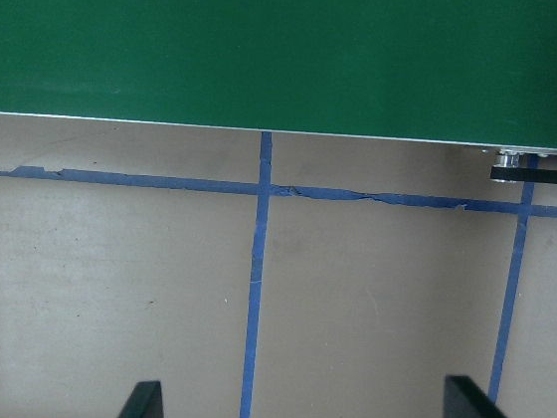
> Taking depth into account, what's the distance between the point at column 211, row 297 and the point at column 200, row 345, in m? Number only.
0.049
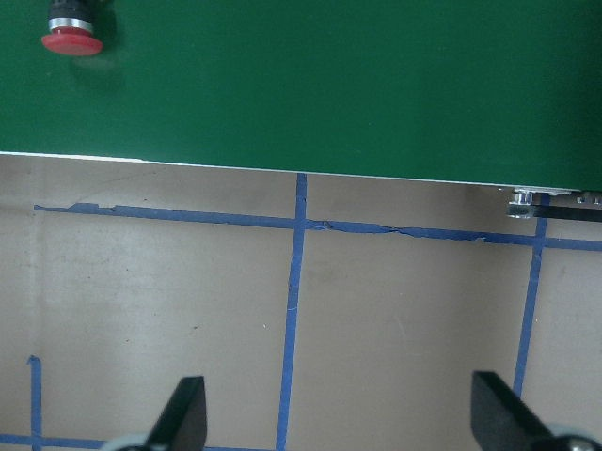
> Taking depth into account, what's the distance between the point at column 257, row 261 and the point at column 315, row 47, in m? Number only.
0.202
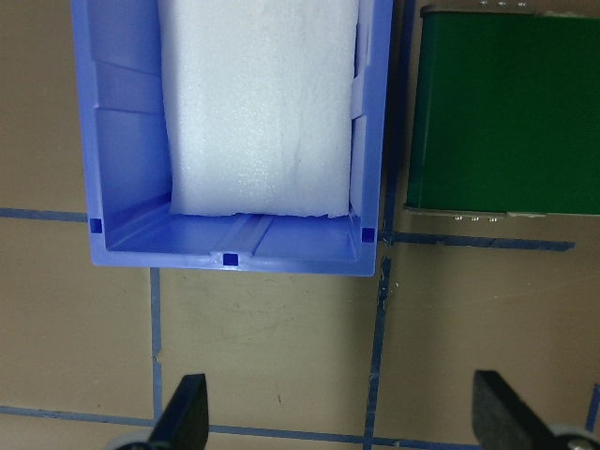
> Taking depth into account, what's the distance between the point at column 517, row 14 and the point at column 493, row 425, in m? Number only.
0.304
